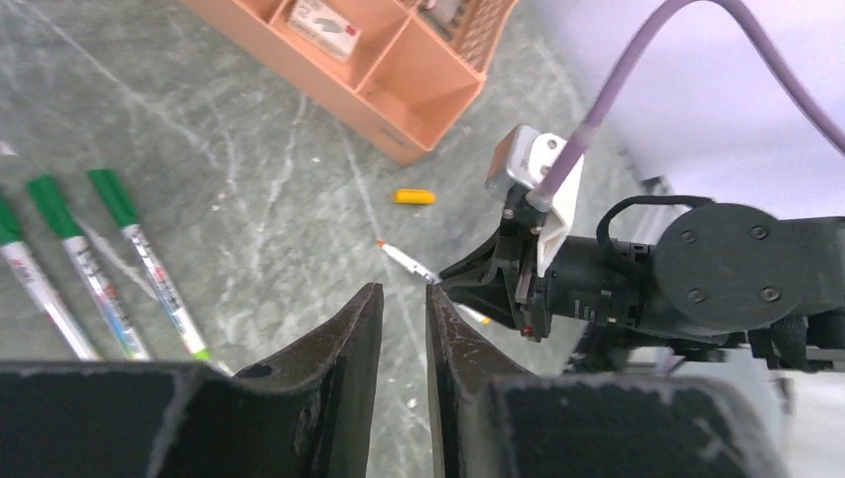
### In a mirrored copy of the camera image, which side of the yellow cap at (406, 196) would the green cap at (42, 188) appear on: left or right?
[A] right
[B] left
A

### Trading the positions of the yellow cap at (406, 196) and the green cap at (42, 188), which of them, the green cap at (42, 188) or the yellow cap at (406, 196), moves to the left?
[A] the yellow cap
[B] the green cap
A

